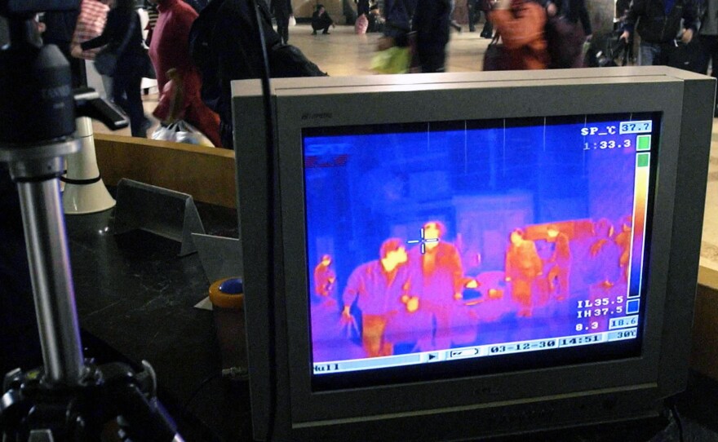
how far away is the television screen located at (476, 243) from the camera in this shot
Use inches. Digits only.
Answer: 49.0
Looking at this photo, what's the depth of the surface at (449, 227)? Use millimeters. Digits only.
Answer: 1235
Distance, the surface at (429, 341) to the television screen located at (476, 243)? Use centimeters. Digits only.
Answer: 12.5
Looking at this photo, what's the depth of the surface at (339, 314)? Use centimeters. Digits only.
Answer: 124.6
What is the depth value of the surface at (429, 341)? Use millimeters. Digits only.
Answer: 1265
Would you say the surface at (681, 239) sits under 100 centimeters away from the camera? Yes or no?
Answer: No
